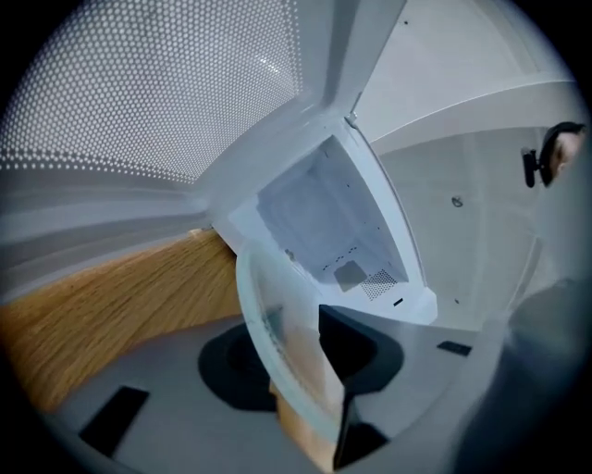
The z-distance from the camera to the point at column 244, row 140 is 9.0 centimeters.
The point at column 306, row 203 appears at a camera distance of 39.5 centimeters.
The range from the camera to the point at column 260, row 155 is 11.7 centimeters.
The camera's distance to the point at column 307, row 204 comes out to 39.6 centimeters.
The depth at the point at column 329, row 290 is 33.4 centimeters.
The distance from the point at column 329, row 290 to the point at column 306, row 203 is 24.7 centimeters.
In the comparison between the point at column 264, row 143 and the point at column 311, row 272, the closer to the camera is the point at column 264, row 143.
